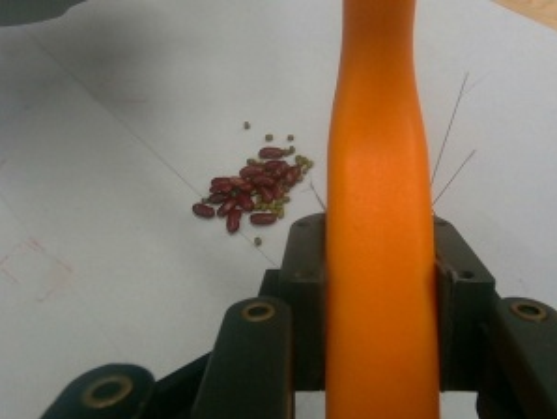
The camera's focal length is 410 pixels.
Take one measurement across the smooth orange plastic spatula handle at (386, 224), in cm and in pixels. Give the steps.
Physical size: about 2.2 cm
Endpoints: (328, 224), (430, 224)
Size in the image = 430 - 328 = 102 px
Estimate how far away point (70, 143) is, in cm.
29.0
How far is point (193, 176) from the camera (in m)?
0.271
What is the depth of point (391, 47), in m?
0.099
